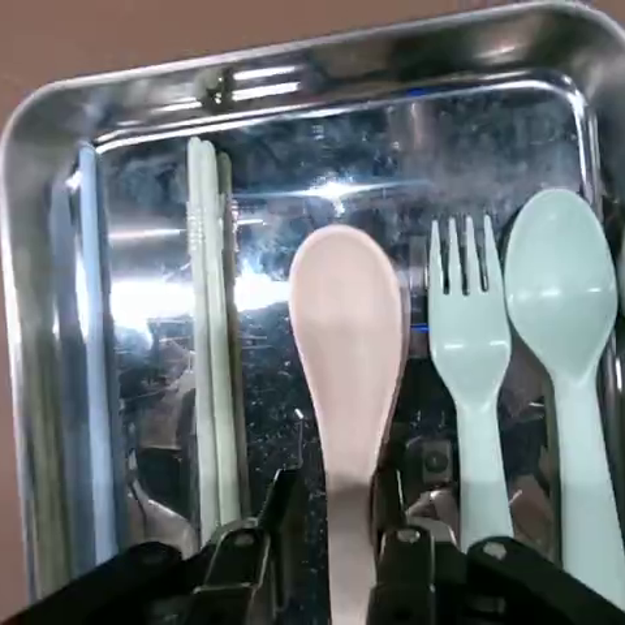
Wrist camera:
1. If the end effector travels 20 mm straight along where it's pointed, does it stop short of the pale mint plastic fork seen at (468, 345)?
no
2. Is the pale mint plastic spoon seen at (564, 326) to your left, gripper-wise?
no
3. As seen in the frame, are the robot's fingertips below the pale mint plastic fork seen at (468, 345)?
yes
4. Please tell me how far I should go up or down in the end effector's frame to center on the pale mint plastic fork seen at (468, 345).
up by 44 mm
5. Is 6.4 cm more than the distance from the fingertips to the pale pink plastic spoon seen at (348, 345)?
yes
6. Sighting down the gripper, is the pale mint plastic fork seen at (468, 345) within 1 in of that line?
no
